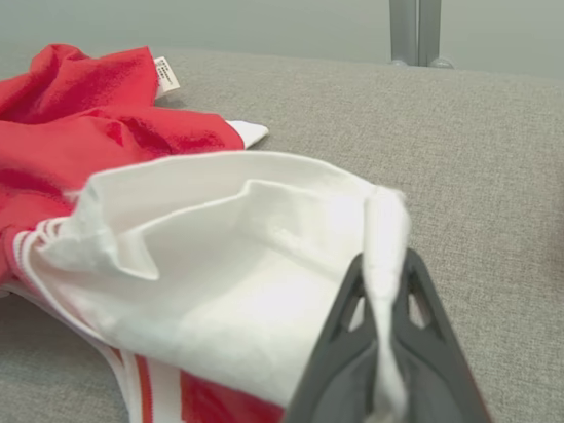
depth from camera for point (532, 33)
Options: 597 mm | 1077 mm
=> 597 mm
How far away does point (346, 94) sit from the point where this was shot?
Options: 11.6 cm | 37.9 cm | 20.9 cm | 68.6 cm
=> 37.9 cm
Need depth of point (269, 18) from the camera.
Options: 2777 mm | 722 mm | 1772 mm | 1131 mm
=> 722 mm
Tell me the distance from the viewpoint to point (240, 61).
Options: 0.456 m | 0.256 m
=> 0.456 m
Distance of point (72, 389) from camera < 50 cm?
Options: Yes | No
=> Yes
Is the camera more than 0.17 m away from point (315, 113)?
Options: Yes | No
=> Yes
